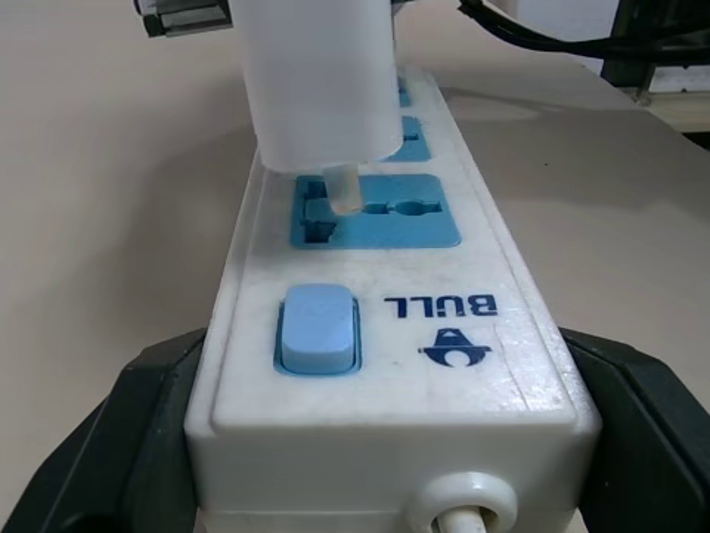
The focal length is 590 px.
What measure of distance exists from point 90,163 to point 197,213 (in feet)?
0.215

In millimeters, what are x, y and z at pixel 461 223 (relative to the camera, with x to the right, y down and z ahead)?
(22, -9, 121)

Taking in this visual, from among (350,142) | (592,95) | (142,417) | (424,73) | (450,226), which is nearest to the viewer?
(142,417)

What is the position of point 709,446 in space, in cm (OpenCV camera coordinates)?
(4.0, 2.0, 6.5)

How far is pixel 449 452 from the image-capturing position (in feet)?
0.260

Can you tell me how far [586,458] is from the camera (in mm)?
80

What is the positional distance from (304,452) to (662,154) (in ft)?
0.751

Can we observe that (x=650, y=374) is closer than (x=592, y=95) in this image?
Yes

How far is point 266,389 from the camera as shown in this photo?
3.18 inches

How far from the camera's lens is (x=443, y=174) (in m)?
0.141

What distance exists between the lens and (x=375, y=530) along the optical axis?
3.46 inches

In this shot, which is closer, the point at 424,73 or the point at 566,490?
the point at 566,490

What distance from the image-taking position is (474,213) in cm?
12.5

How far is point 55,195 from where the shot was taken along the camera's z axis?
20.8 cm

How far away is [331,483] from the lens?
3.21 inches

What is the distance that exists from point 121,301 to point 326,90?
0.101 meters

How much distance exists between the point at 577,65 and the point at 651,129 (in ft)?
0.302

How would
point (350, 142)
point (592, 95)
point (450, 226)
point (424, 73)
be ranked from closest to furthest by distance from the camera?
point (350, 142)
point (450, 226)
point (424, 73)
point (592, 95)

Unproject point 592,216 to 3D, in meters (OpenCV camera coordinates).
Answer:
(0.081, -0.017, 0.204)

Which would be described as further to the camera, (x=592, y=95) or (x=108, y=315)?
(x=592, y=95)

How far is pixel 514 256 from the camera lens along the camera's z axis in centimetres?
11.1

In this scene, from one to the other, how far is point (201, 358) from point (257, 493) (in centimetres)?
2.2

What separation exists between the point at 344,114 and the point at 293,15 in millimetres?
16
